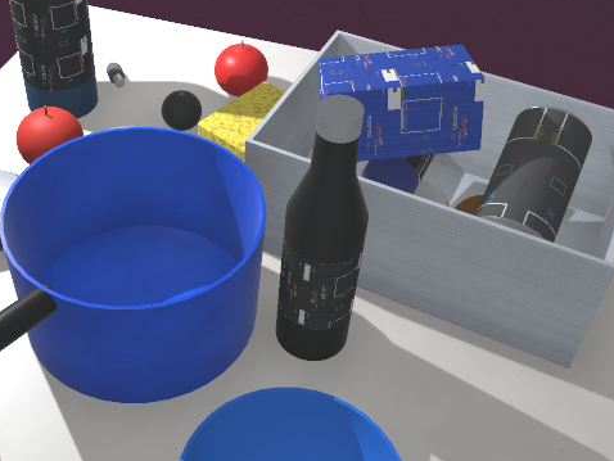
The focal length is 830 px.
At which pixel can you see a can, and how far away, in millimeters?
(537,172), 685 millimeters

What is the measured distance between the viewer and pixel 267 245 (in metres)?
0.756

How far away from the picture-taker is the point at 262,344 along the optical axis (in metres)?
0.687

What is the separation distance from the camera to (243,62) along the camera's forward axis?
89.0cm

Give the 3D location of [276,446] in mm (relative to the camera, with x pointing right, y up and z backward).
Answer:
(-22, -155, -606)

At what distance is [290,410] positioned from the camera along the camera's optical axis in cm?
60.3

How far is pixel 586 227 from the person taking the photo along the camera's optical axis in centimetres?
81.6

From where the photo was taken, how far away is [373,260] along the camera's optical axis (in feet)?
2.334

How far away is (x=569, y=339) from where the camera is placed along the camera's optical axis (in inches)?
26.64

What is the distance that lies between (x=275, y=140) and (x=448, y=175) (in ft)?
0.677

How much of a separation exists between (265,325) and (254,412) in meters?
0.116

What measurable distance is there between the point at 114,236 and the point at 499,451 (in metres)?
0.374

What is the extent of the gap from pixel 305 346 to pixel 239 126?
0.270 meters

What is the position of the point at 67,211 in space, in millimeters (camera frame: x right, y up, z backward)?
(-208, 17, -712)

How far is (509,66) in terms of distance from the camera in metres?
2.223
